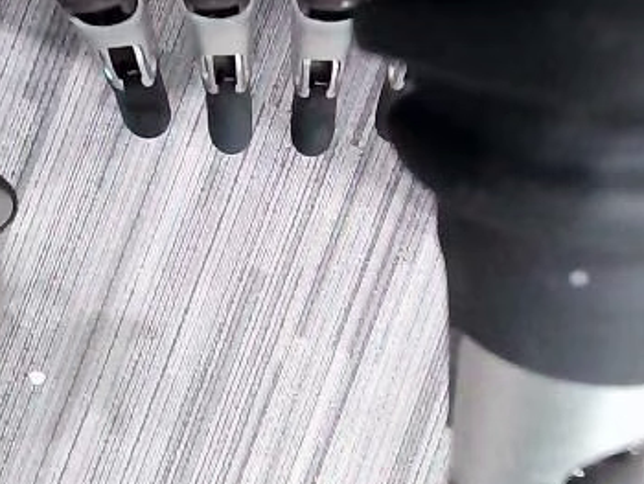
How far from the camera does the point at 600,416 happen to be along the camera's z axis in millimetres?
62

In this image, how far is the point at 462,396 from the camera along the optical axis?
0.247 ft

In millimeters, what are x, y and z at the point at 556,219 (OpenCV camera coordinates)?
(22, -2, 55)

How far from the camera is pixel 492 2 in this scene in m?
0.051

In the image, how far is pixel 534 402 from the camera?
6.5 centimetres

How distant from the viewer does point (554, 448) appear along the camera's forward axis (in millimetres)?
67

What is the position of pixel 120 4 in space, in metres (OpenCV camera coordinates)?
(-0.040, -0.046, 0.110)

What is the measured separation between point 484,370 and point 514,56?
0.122ft

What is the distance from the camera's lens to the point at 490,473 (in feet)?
0.243

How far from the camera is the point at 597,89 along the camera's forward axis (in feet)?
0.158

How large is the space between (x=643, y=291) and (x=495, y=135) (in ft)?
0.070

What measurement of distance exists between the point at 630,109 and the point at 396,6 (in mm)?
26

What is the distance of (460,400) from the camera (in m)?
0.075

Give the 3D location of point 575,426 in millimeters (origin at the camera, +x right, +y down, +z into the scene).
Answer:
(29, 21, 64)

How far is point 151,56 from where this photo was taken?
0.502ft
